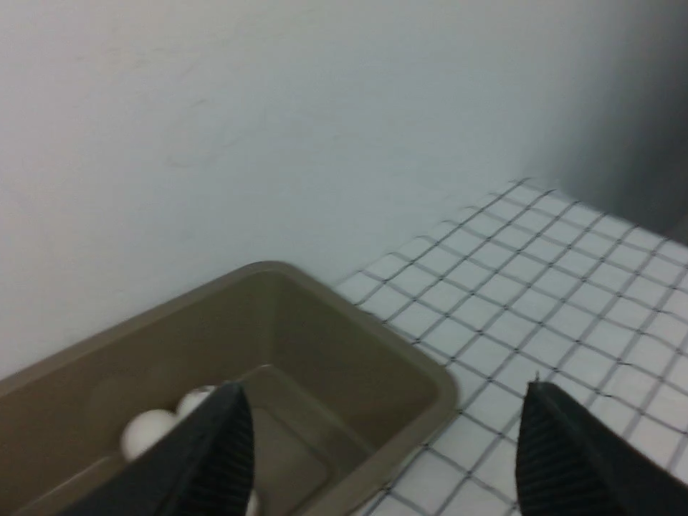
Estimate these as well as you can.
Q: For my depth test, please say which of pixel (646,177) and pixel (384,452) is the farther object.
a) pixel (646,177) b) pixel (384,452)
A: a
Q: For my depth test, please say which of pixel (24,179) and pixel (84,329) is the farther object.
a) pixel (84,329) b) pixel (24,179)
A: a
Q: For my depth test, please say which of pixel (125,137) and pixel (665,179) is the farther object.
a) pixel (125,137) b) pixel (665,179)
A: b
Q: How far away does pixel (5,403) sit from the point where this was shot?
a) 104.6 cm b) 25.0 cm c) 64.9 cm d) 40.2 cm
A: d
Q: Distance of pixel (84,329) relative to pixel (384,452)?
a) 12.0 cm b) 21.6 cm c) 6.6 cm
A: b
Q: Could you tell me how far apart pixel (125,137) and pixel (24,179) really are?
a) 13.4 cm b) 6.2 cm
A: b
